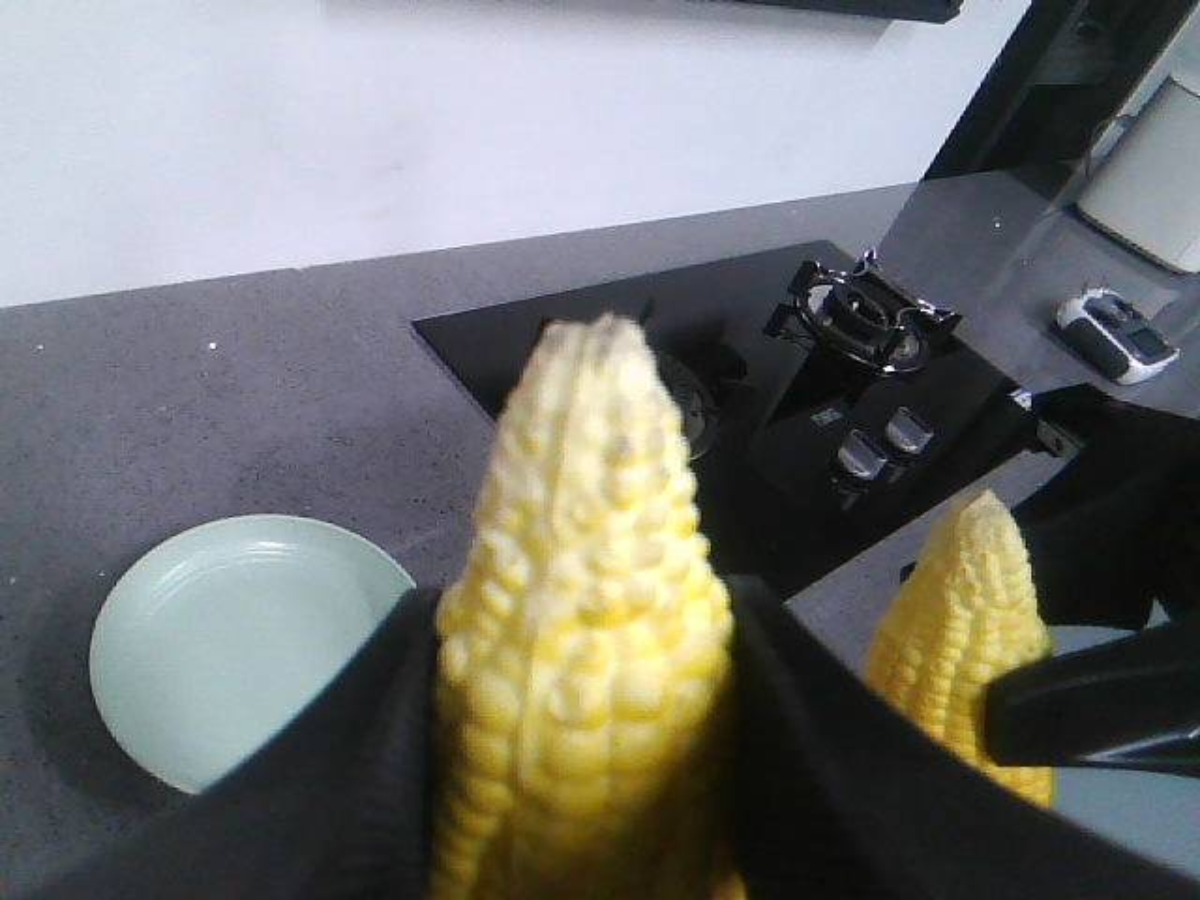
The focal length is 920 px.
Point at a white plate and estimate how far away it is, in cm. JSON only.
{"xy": [235, 619], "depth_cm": 54.9}
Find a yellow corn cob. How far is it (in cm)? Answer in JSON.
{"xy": [960, 627], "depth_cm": 20.7}
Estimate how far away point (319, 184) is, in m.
0.799
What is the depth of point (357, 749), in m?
0.078
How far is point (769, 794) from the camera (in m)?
0.087
